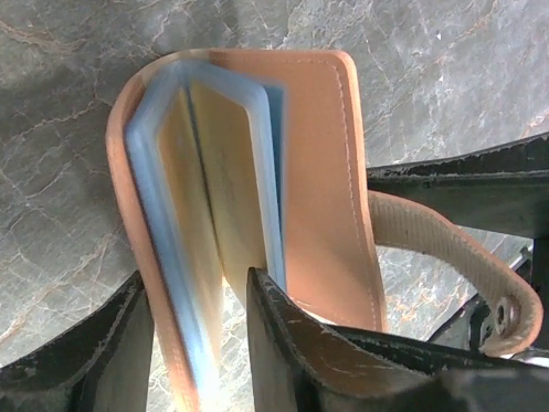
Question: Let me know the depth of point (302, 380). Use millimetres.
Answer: 68 millimetres

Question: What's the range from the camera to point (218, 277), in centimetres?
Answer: 15.8 centimetres

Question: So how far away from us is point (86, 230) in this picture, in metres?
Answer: 0.165 metres

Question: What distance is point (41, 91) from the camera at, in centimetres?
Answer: 14.1 centimetres

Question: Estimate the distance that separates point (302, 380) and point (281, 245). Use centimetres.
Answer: 7.7 centimetres

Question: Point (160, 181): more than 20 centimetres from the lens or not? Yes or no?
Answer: No

